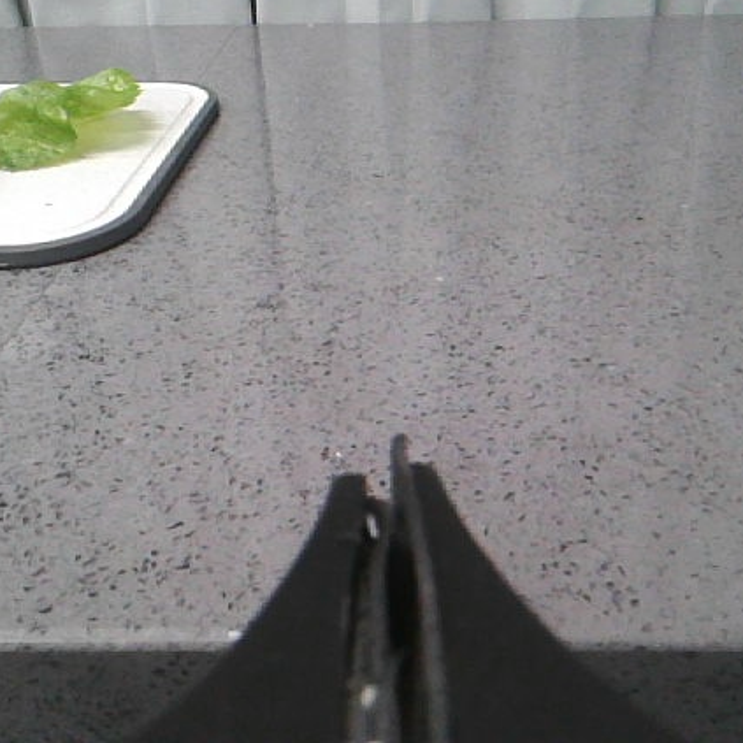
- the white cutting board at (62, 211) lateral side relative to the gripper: left
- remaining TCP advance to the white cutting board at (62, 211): 26.8 centimetres
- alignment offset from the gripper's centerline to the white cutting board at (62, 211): 13.9 centimetres to the left / 2.5 centimetres down
